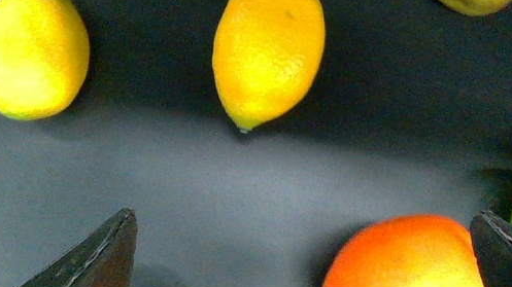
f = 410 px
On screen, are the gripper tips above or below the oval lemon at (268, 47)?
below

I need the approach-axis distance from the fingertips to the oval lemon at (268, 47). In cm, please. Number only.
12.3

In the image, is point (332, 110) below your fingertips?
no

